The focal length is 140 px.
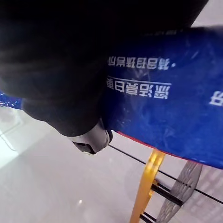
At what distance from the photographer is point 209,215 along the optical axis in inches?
11.56

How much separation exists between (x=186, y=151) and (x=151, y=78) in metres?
0.04

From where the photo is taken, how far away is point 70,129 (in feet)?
0.23

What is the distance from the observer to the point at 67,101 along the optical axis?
58 millimetres

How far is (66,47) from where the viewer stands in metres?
0.04

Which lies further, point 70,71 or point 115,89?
point 115,89

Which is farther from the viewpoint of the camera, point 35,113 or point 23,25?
point 35,113

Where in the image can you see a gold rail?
(149,185)

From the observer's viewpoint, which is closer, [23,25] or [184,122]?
[23,25]

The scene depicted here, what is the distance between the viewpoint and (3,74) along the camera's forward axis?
4.8 centimetres

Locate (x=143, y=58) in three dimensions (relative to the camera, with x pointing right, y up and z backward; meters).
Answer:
(0.014, 0.023, -0.063)

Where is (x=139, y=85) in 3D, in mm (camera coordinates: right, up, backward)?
(13, 13, -68)

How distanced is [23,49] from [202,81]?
0.205 feet

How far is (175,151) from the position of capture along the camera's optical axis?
0.235ft

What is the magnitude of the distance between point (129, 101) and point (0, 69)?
0.184 feet

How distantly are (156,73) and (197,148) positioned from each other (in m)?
0.04

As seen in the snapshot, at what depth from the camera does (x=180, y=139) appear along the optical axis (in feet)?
0.22

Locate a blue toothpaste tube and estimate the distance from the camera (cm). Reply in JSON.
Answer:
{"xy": [183, 107], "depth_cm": 6.2}

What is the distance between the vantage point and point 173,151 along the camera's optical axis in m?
0.07
